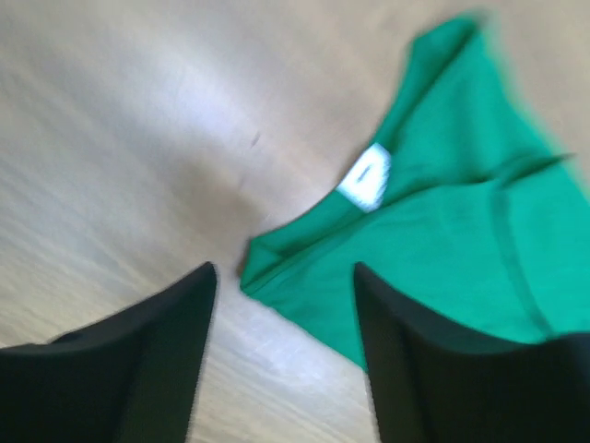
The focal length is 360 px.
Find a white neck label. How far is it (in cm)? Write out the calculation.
Position in the image: (363, 185)
Opposite edges: (354, 202), (389, 155)
Apparent span = √((389 − 354)² + (202 − 155)²) = 59 px
True span ≈ 3.7 cm
Distance from the camera = focal length × true span ÷ apparent span = 360 × 3.7 ÷ 59 = 22.6 cm
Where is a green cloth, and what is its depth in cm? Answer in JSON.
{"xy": [477, 231], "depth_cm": 25.5}
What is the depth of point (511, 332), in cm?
28.9
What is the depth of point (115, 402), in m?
0.066
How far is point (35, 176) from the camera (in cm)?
18.1
